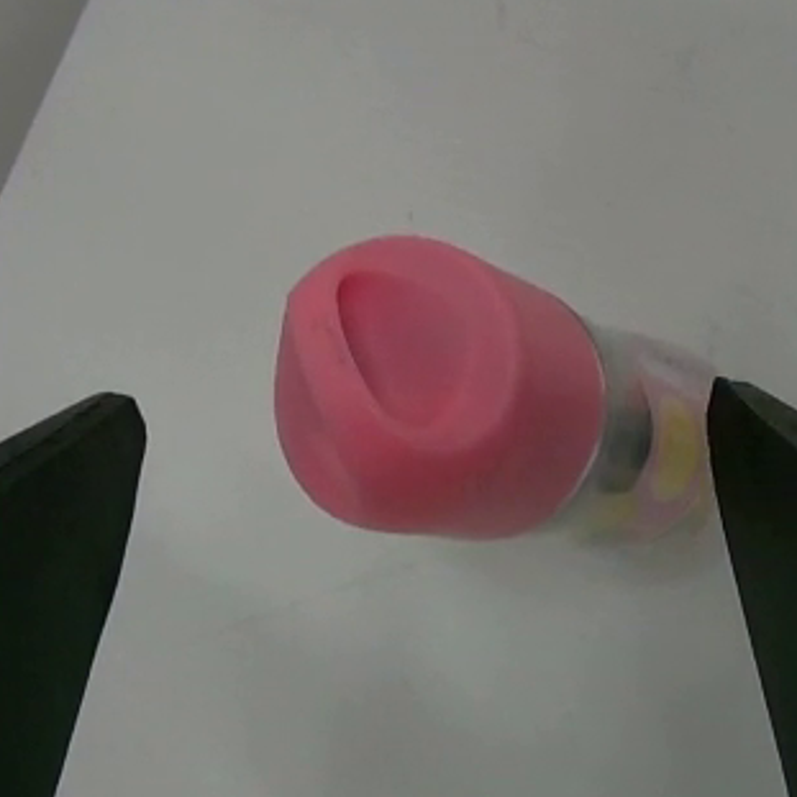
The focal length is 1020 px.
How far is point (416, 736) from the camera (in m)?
0.26
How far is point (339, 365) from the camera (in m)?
0.14
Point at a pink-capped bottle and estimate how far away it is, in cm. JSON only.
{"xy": [449, 401], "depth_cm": 13.4}
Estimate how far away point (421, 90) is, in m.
0.31
